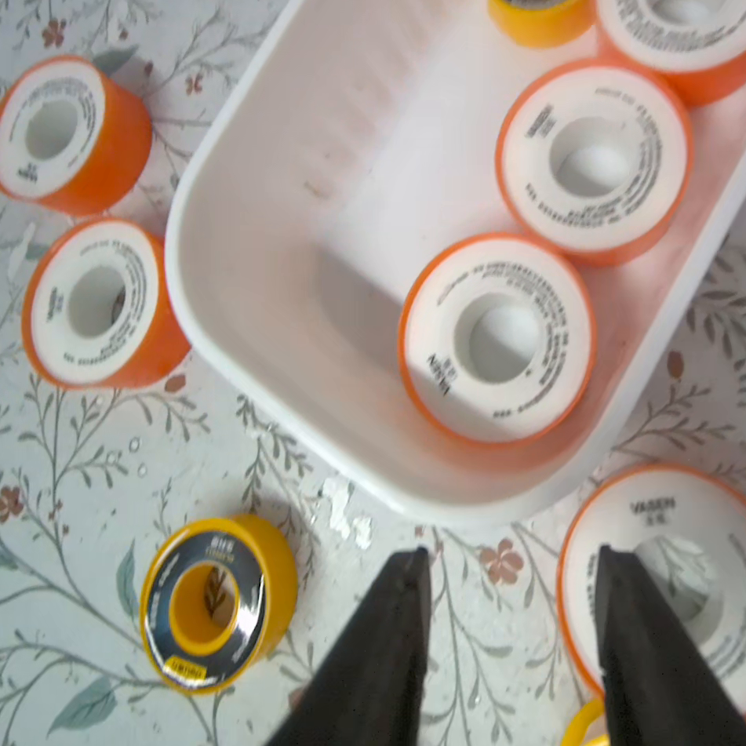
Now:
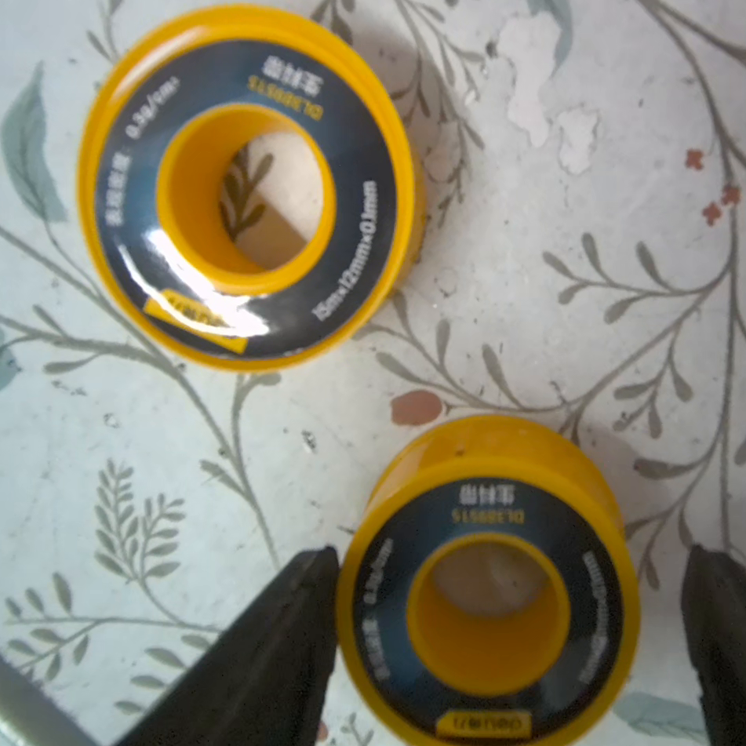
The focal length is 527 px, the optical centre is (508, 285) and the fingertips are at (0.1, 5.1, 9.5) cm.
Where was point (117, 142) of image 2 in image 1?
[155, 588]
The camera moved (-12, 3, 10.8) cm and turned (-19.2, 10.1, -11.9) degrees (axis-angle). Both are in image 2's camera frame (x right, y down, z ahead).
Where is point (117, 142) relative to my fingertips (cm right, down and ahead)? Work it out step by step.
In image 1: (155, 588)
Lens distortion: small, but non-square pixels can throw off triangulation
Depth ≈ 8.6 cm
Right of the camera = (x - centre x) × depth / focal length = (117 - 508) × 8.6 / 527 = -6.4 cm
Down from the camera = (y - centre y) × depth / focal length = (142 - 285) × 8.6 / 527 = -2.3 cm
Offset = (right, down, depth) - fingertips = (-6.4, -2.3, 8.6) - (0.1, 5.1, 9.5) = (-6.5, -7.4, -0.9) cm
If I closed now, would that point be between the fingertips? no
